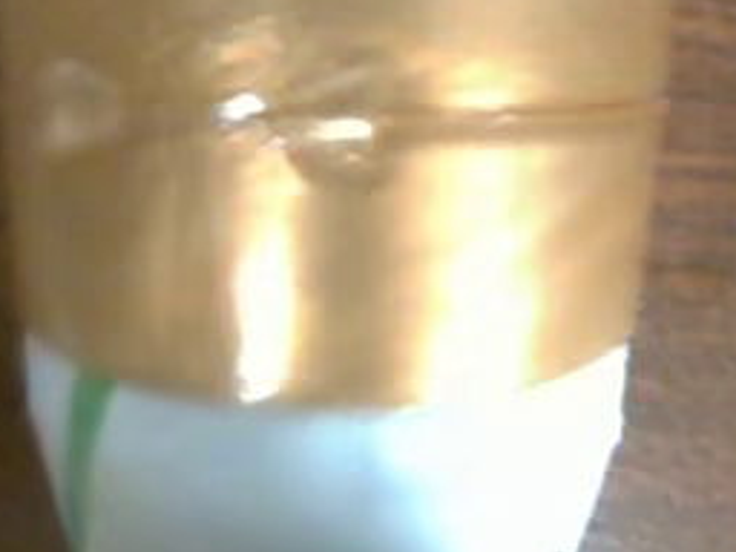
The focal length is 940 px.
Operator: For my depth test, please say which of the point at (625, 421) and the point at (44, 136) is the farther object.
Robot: The point at (625, 421), by depth.
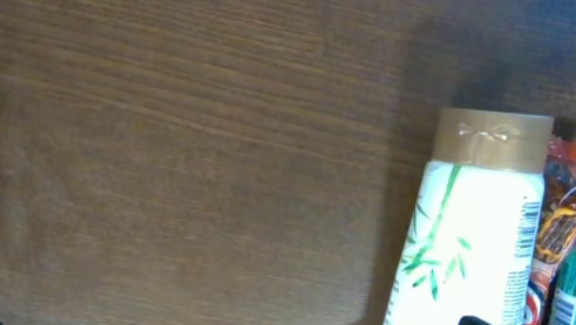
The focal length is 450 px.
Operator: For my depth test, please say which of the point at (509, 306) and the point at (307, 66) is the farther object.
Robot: The point at (307, 66), by depth.
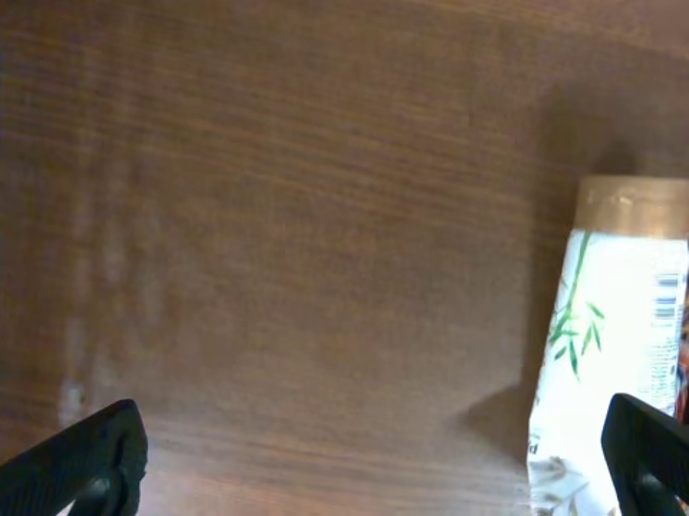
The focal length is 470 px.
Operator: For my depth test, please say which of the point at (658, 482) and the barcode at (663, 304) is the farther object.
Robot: The barcode at (663, 304), by depth.
